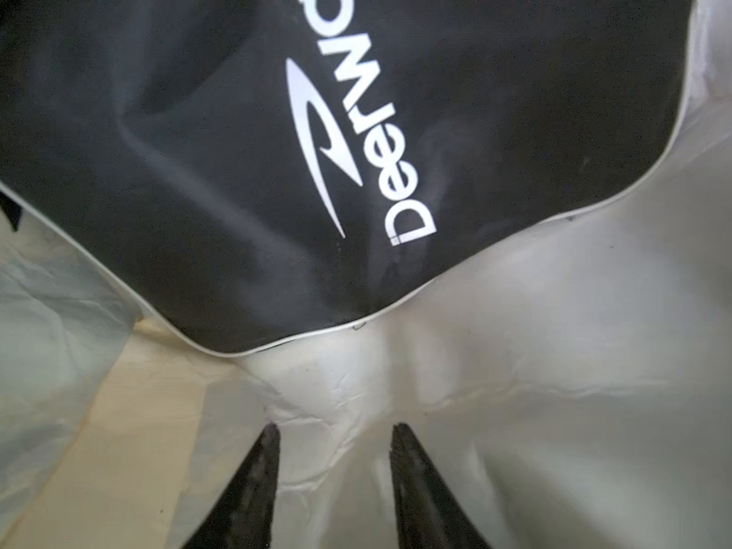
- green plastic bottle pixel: Not in the image
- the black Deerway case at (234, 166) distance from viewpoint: 137 millimetres
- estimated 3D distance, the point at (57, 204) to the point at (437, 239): 181 millimetres
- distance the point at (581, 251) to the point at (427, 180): 89 millimetres
